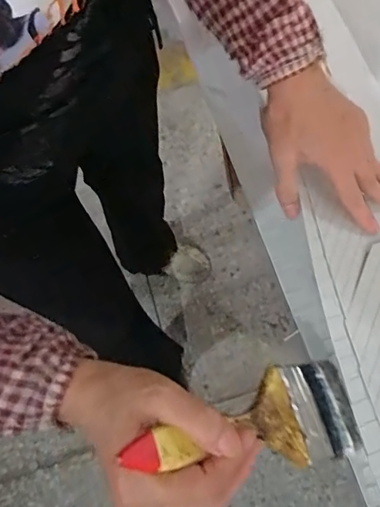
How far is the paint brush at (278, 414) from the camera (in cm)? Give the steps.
Edge pixels: (118, 455), (360, 437)
True span across the view ≈ 16.1 cm
Apparent span = sqrt((360 - 118)^2 + (455 - 437)^2) = 243 px
Focal length ≈ 470 px
Depth = focal length * true span / apparent span = 470 * 16.1 / 243 = 31.1 cm
